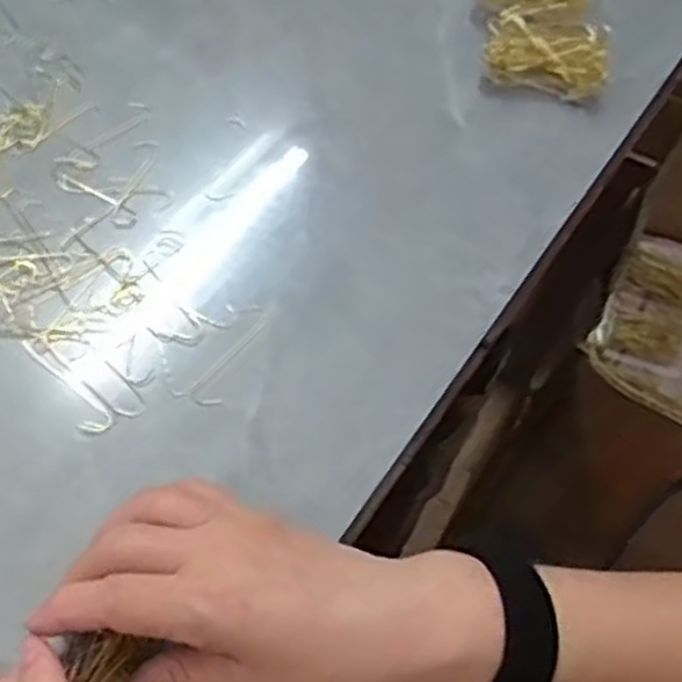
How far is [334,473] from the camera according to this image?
15.68 inches

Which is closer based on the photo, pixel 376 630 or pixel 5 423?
pixel 376 630

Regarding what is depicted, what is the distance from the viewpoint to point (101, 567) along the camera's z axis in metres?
0.32

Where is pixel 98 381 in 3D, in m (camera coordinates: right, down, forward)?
(-0.119, 0.019, 0.406)

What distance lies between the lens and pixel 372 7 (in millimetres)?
608

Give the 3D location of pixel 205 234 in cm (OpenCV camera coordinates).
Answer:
(-7.5, -5.9, 46.7)

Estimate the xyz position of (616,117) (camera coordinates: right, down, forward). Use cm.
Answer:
(16.5, -13.6, 55.5)

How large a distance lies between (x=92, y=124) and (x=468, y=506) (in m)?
0.47

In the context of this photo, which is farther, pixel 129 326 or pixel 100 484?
pixel 129 326

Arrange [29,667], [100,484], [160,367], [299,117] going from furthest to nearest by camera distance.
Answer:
[299,117] > [160,367] > [100,484] > [29,667]

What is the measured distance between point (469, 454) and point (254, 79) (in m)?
0.65

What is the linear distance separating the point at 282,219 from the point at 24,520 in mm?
214

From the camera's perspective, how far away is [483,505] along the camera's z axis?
29.99 inches

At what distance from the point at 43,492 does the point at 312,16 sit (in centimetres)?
37.2

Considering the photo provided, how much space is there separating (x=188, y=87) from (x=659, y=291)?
49.5 cm

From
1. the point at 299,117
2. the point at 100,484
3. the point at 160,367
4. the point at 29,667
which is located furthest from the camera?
the point at 299,117

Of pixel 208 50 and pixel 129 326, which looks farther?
pixel 208 50

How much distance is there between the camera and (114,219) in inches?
18.25

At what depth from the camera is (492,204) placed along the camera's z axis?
0.52 metres

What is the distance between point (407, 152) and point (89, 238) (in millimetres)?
196

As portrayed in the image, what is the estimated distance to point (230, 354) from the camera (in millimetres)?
424

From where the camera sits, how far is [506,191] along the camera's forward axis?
1.716 feet

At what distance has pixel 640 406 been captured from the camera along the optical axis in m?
0.54
